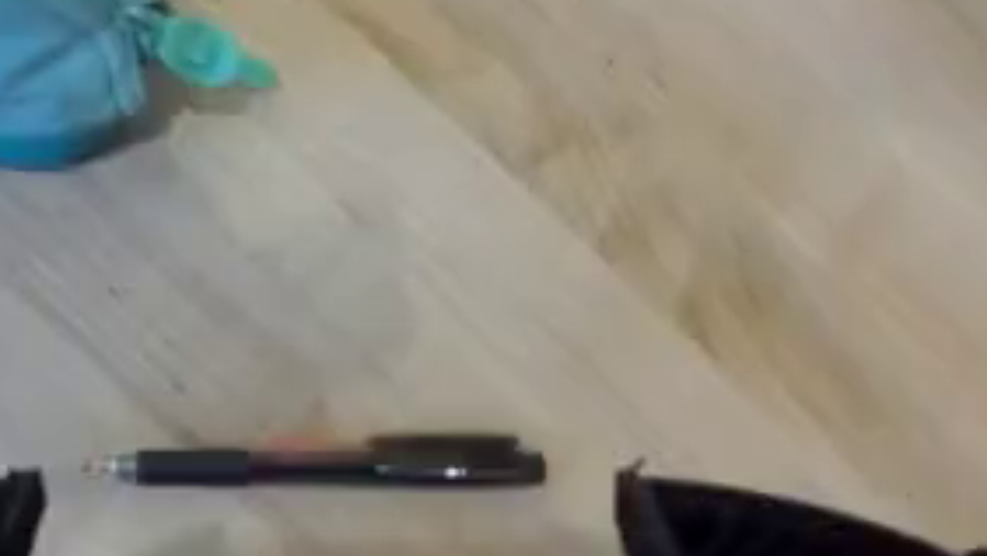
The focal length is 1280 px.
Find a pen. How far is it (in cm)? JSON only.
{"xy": [400, 459], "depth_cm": 39.9}
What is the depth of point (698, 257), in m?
0.417
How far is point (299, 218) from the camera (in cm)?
41.0
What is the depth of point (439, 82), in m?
0.416
